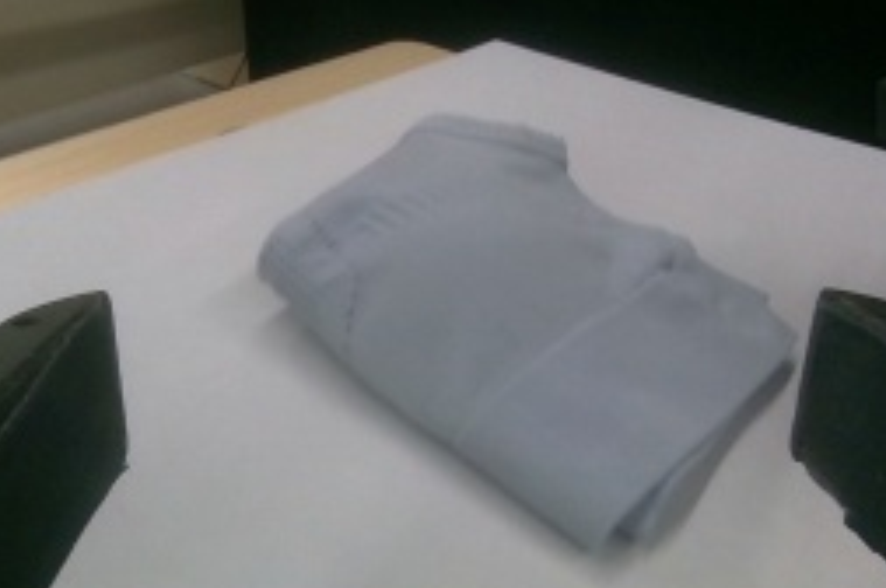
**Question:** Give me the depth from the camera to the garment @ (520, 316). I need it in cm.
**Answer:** 26 cm

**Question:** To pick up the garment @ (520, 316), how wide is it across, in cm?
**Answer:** 17 cm

